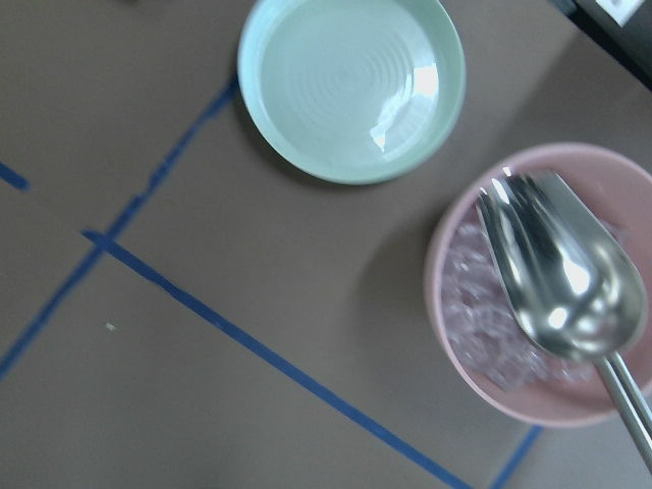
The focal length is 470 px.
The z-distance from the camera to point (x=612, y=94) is 427 millimeters.
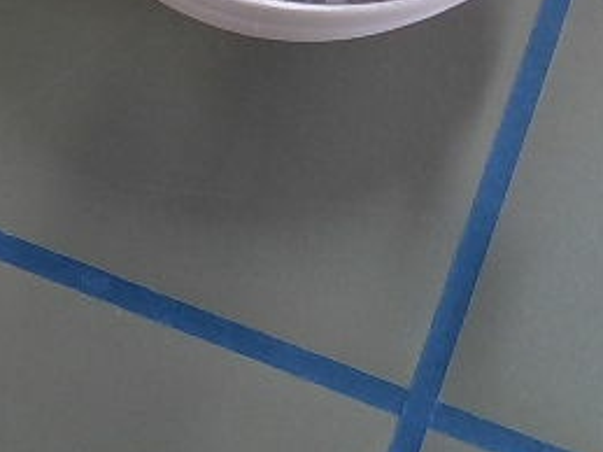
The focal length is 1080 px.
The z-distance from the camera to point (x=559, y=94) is 412 millimeters.
